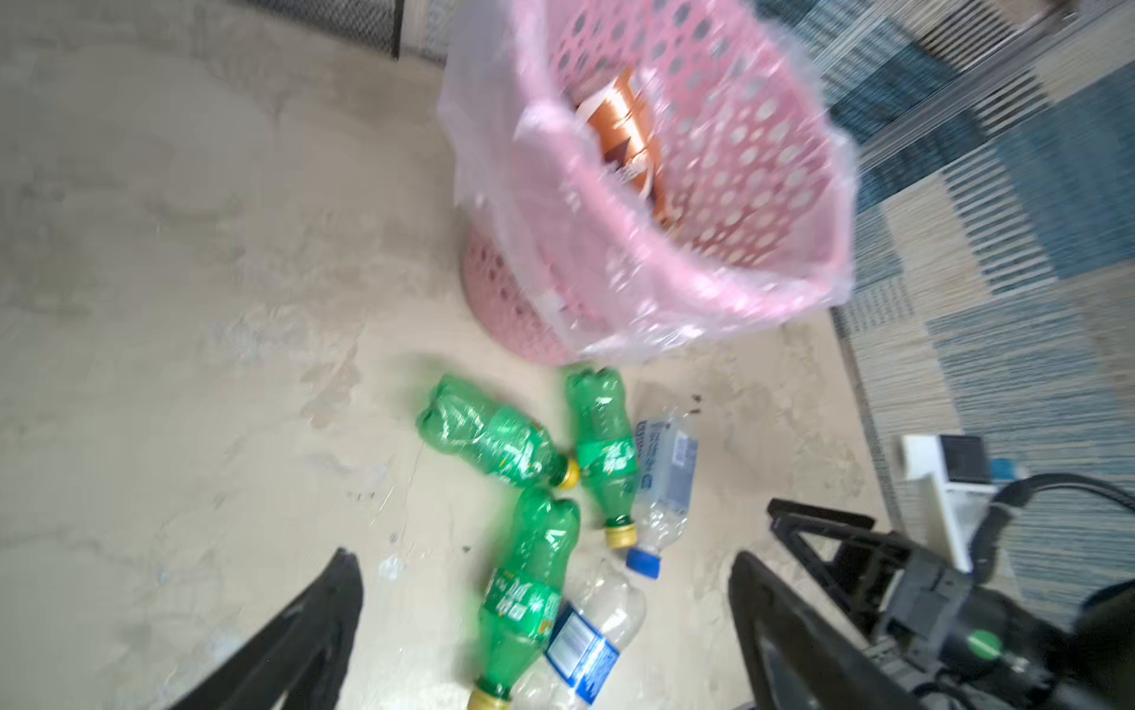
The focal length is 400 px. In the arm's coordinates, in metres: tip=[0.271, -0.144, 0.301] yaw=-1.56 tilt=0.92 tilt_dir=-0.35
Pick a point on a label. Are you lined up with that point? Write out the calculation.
Label: at (581, 654)
Spot straight below the gripper: (399, 529)
Offset right in the picture ≈ 0.140 m
Offset up in the picture ≈ -0.087 m
Picture right, in the arm's axes = (cos(yaw), sin(yaw)) = (cos(-1.56), sin(-1.56)) = (0.011, -1.000)
Picture up, in the arm's axes = (-sin(yaw), cos(yaw)) = (1.000, 0.011)
Move = offset right * picture right + offset up * picture up = 0.140 * (0.011, -1.000) + (-0.087) * (1.000, 0.011) = (-0.085, -0.141) m
Goal = tip + move = (0.271, -0.144) + (-0.085, -0.141) = (0.186, -0.285) m
Distance to move = sqrt((-0.085)^2 + (-0.141)^2) = 0.165 m
Lined up (within 0.02 m)? 0.165 >= 0.02, so no
